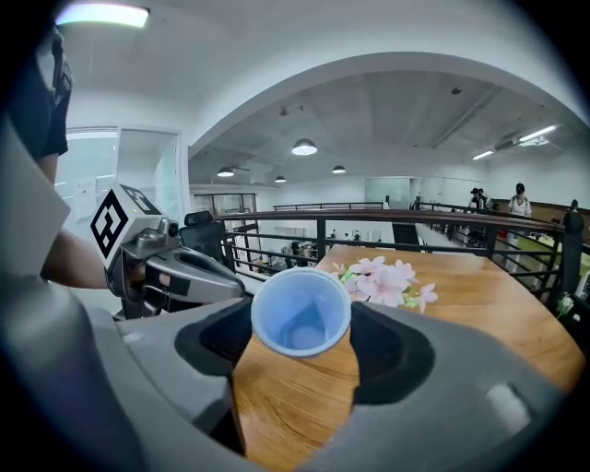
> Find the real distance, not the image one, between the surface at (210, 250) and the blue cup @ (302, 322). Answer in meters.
About 1.72m
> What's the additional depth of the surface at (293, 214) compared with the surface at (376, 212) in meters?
About 0.29m
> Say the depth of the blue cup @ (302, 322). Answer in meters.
About 0.10m
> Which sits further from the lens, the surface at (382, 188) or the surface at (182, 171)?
The surface at (382, 188)
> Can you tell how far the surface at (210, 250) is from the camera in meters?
About 1.47m
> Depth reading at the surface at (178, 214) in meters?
About 1.81m
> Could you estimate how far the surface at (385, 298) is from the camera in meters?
About 0.20m
